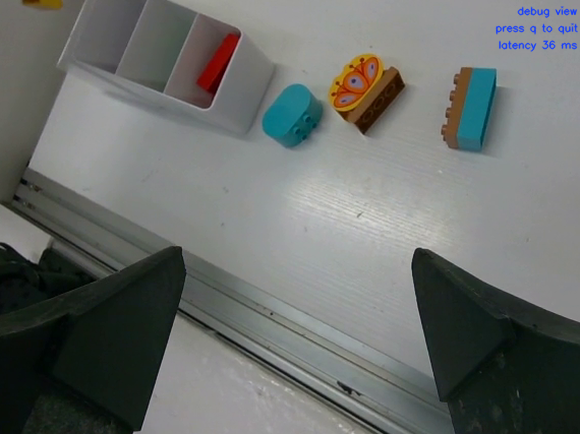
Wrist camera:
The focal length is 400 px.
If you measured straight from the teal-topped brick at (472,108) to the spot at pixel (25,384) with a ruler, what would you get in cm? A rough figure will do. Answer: ~34 centimetres
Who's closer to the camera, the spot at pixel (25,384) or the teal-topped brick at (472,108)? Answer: The spot at pixel (25,384) sits closer.
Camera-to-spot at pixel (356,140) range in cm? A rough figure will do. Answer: Approximately 40 centimetres.
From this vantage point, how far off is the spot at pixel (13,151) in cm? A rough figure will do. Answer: Approximately 68 centimetres.
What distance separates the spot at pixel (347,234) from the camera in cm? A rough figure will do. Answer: Looks like 39 centimetres.
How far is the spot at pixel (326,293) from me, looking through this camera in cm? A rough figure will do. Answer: About 39 centimetres.
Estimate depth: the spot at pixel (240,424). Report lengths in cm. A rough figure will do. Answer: Somewhere near 40 centimetres.
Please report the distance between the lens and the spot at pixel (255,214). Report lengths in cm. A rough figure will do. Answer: Estimated at 44 centimetres.
